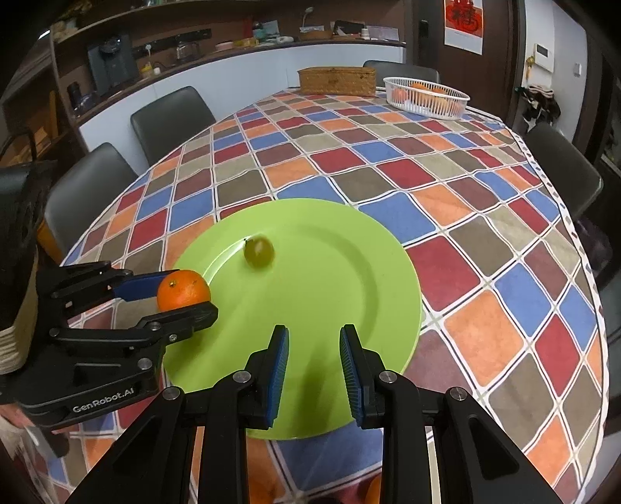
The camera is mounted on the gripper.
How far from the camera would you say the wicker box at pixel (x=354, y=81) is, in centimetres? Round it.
It's roughly 59 cm from the lens.
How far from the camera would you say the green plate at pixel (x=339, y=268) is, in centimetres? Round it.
It's roughly 21 cm from the lens.
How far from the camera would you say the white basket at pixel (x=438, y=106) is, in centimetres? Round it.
It's roughly 47 cm from the lens.
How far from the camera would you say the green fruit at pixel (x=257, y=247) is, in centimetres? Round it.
It's roughly 20 cm from the lens.
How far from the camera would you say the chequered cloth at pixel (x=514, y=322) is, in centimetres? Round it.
It's roughly 16 cm from the lens.
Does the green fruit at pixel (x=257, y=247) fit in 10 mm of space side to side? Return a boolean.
false
